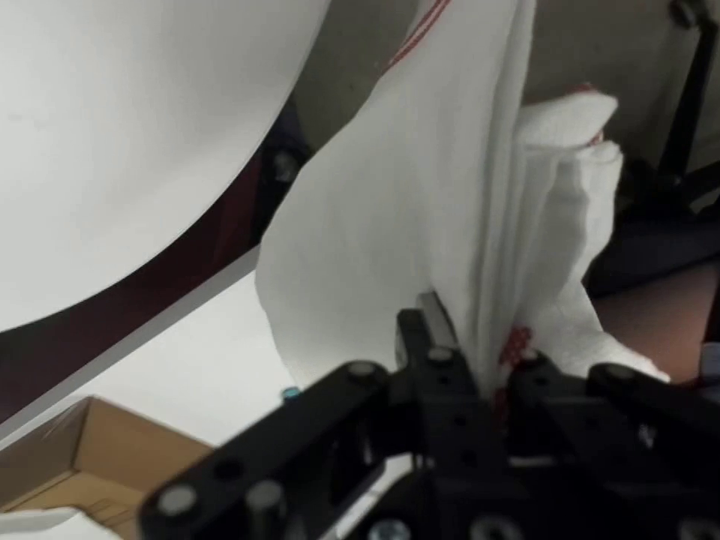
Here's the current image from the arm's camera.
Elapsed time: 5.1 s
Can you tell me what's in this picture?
A black mechanical gripper is holding a white cloth with red markings, with a large smooth white curved surface at the upper left and an open cardboard box at the lower left.
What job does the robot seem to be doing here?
It seems to be picking up or handling a piece of cloth.
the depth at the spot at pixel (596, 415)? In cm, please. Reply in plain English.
The camera is separated from the spot at pixel (596, 415) by 10 centimeters.
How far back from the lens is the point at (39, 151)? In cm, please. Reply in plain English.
Along the camera's viewing axis, the point at (39, 151) is 34 centimeters out.
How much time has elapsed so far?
5.1 seconds
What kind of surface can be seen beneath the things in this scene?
There is a plain, flat white surface, with a dark floor-like area beyond it.
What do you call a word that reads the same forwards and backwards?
A word that reads the same in both directions is called a palindrome.
